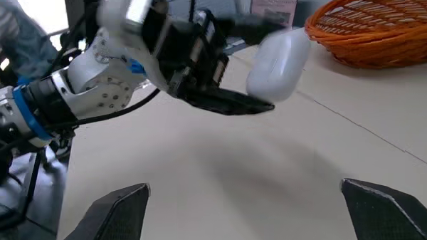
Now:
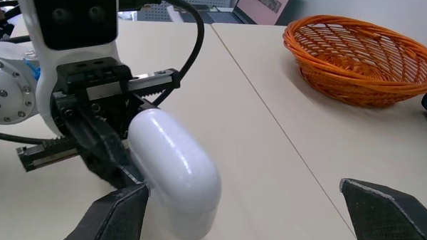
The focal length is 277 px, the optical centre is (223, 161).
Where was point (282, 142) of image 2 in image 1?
[345, 125]
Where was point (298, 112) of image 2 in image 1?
[350, 93]
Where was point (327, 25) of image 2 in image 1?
[344, 6]
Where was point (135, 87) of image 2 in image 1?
moved
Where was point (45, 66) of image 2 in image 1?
moved
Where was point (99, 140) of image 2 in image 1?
moved
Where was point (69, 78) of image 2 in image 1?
moved
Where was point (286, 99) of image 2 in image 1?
[332, 86]
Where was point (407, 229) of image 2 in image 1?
on the gripper
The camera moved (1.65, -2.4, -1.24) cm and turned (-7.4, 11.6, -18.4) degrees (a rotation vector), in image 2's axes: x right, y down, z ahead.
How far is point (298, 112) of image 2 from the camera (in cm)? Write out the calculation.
Match in image 1: (350, 93)
Lens distortion: small
Corrected for the turn = (350, 93) rotated by (7.4, -11.6, 18.4) degrees = (310, 95)
Disparity in y = 95 - 112 = -17 px
Pixels from centre = 95 - 161 = -66 px
Depth = (focal length · move down - pixels from centre · move ahead) / disparity = (277 · (-2.4) - (-66) · (-1.24)) / (-17) = (-664.8 - 81.84) / (-17) = -746.64 / (-17) = 43.9 cm
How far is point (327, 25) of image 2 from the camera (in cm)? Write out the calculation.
Match in image 1: (344, 6)
Lens distortion: small
Corrected for the turn = (344, 6) rotated by (7.4, -11.6, 18.4) degrees = (335, 10)
Disparity in y = 10 - 25 = -15 px
Pixels from centre = 10 - 161 = -151 px
Depth = (focal length · move down - pixels from centre · move ahead) / disparity = (277 · (-2.4) - (-151) · (-1.24)) / (-15) = (-664.8 - 187.24) / (-15) = -852.04 / (-15) = 56.8 cm
